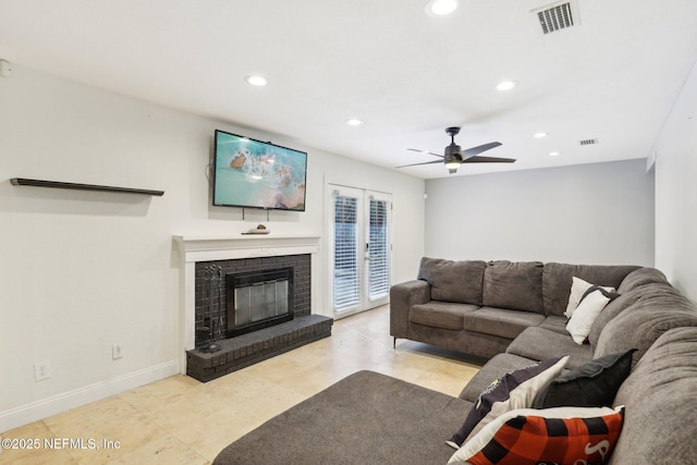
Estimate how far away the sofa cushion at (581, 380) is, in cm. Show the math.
Endpoints: (533, 407), (637, 349)
Physical span ≈ 39.8 cm
Span in the image = √((637 - 533)² + (407 - 349)²) = 119 px
Focal length ≈ 340 px
Distance from the camera = focal length × physical span / span in the image = 340 × 39.8 / 119 = 113.7 cm
